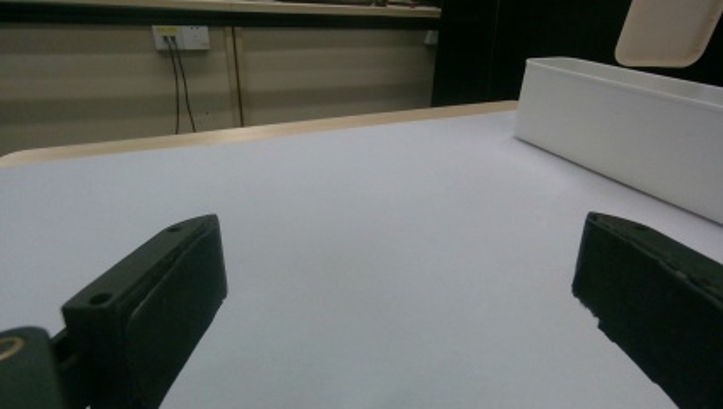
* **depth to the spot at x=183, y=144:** 44.9 cm.
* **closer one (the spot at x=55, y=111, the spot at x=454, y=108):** The spot at x=454, y=108.
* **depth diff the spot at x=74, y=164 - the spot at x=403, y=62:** -140.2 cm.
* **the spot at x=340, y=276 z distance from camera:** 24.0 cm.
